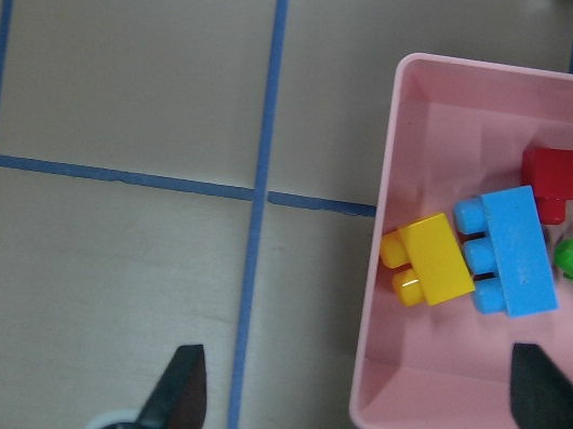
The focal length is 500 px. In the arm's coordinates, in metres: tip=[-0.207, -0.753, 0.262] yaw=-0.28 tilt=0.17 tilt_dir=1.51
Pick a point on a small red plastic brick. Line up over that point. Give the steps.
Small red plastic brick: pixel (549, 169)
Spot straight below the gripper: (353, 258)
Offset right in the image: about 0.149 m
Offset up in the image: about 0.068 m
Image right, in the arm's axes = (cos(yaw), sin(yaw)) = (cos(-0.28), sin(-0.28)) = (0.961, -0.276)
Image up, in the arm's axes = (-sin(yaw), cos(yaw)) = (0.276, 0.961)
Move = offset right * image right + offset up * image up = 0.149 * (0.961, -0.276) + 0.068 * (0.276, 0.961) = (0.162, 0.024) m
Goal = tip + move = (-0.207, -0.753) + (0.162, 0.024) = (-0.045, -0.729) m
Distance to move = sqrt(0.162^2 + 0.024^2) = 0.164 m
Lined up already (within 0.02 m)? 0.164 >= 0.02, so no
